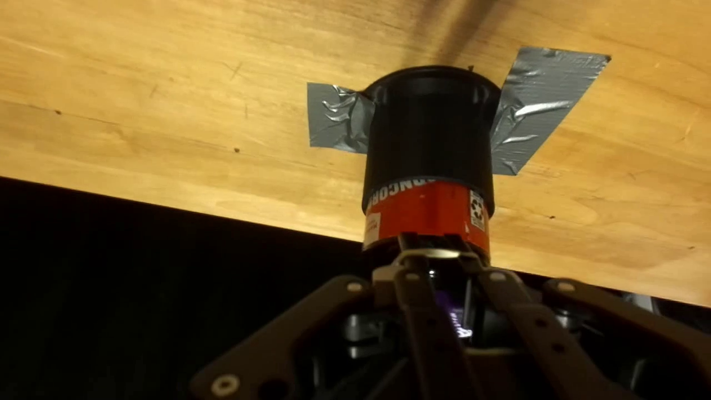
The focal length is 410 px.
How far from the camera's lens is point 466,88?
23.9cm

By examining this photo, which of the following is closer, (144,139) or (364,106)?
(364,106)

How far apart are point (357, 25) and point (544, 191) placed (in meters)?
0.227

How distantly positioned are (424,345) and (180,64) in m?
0.236

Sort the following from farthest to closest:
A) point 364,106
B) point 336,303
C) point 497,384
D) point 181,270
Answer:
point 181,270 → point 364,106 → point 336,303 → point 497,384

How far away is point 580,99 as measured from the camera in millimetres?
250

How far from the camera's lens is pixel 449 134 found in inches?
8.80

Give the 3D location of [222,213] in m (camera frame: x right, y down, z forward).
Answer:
(-0.146, 0.012, 0.442)

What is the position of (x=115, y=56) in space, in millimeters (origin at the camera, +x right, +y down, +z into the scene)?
(-149, -89, 251)

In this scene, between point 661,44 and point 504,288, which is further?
point 661,44

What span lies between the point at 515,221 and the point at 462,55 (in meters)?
0.225

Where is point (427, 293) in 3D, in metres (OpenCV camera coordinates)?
(0.020, 0.026, 0.115)

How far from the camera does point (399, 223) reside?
0.654ft

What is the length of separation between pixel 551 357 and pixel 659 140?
0.874 ft

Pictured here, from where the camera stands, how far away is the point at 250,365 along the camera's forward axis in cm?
8.8

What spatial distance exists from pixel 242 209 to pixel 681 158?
0.382 metres

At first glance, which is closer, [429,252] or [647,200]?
[429,252]

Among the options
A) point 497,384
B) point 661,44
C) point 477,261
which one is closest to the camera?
point 497,384

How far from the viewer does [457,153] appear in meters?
0.218

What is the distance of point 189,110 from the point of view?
29.1 centimetres

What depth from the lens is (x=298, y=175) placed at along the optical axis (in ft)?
1.182

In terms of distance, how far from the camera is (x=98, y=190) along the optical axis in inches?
16.72

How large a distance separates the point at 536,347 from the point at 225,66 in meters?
0.231
